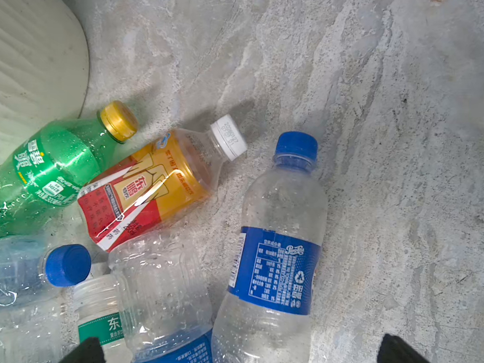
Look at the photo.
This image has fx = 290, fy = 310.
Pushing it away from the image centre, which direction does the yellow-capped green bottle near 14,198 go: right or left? left
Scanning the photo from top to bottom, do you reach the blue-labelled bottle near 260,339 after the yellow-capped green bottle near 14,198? yes
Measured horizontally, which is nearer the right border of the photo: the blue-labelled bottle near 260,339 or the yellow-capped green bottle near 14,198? the blue-labelled bottle
